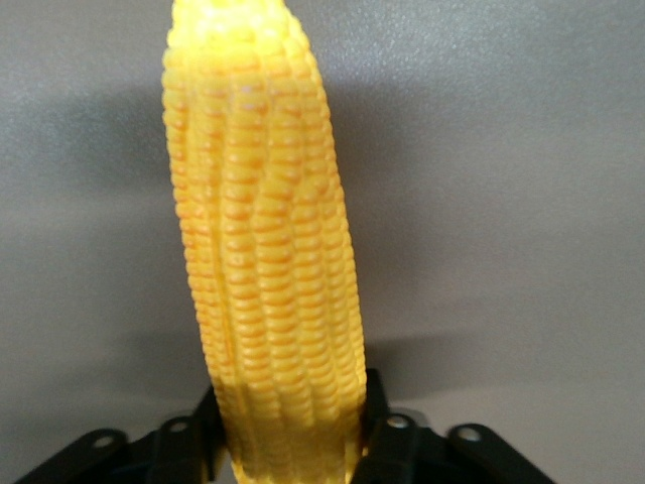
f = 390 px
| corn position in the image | x=266, y=252 |
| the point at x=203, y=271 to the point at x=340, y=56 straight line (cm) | 7.2 |
